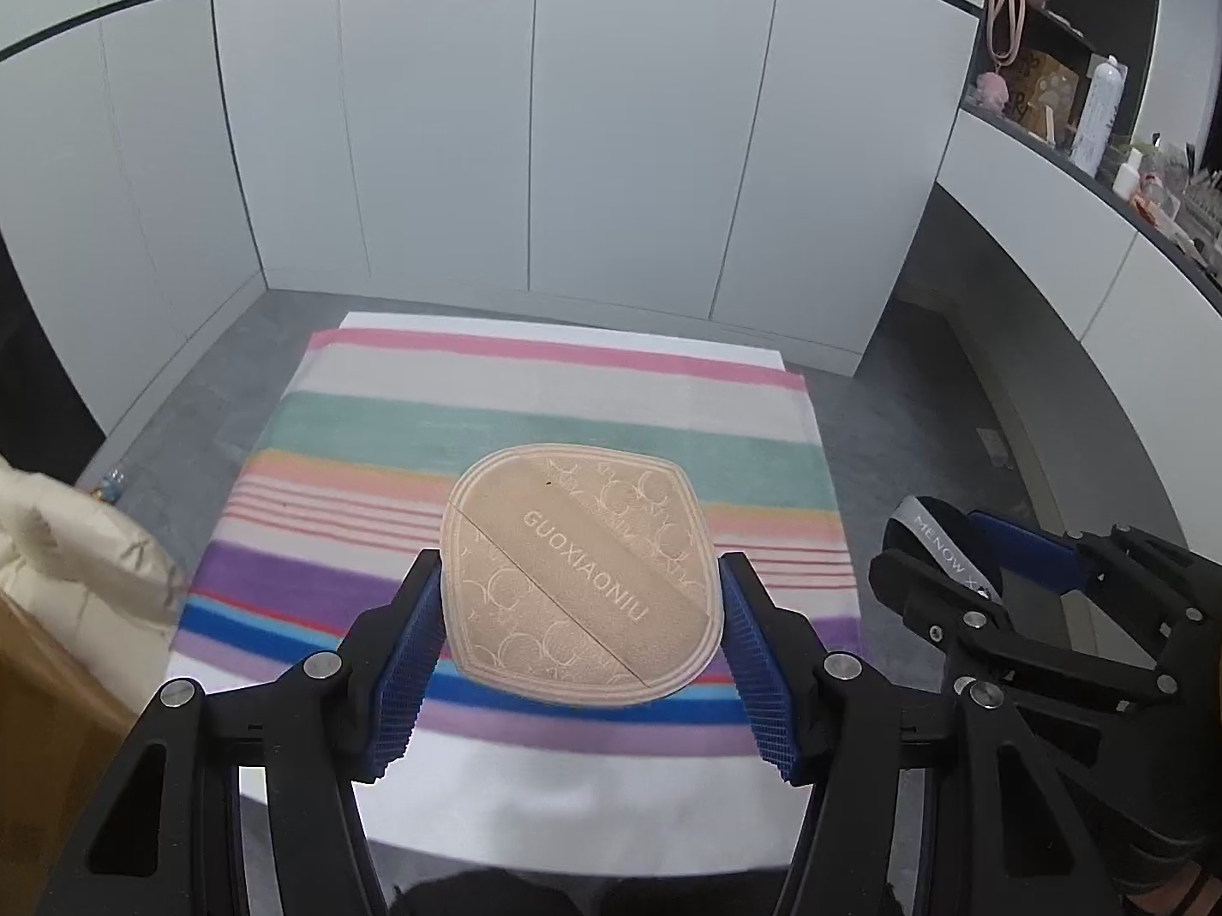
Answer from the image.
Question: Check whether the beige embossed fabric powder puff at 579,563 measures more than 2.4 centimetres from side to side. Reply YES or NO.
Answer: YES

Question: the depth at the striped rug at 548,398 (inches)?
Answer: I'd estimate 20.9 inches.

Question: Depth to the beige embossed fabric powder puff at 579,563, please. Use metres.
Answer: 0.108 metres, roughly.

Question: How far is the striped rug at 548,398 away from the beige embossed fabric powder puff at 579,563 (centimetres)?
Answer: About 42.8 centimetres apart.

